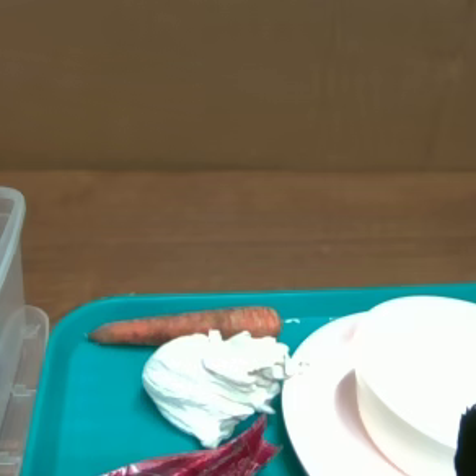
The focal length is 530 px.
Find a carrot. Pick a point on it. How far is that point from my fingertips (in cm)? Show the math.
Where the fingertips would meet: at (201, 424), depth ≈ 9.5 cm
Carrot: at (145, 331), depth ≈ 35.0 cm
Ahead = object depth − fingertip depth = 35.0 − 9.5 = 25.5 cm
Right of the fingertips ≈ -3.9 cm
Down from the fingertips ≈ 2.9 cm
Straight-line distance = √(ahead² + right² + down²) = √(25.5² + (-3.9)² + 2.9²) = 26.0 cm
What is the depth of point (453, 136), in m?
0.624
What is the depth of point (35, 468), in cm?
25.9
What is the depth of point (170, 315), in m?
0.366
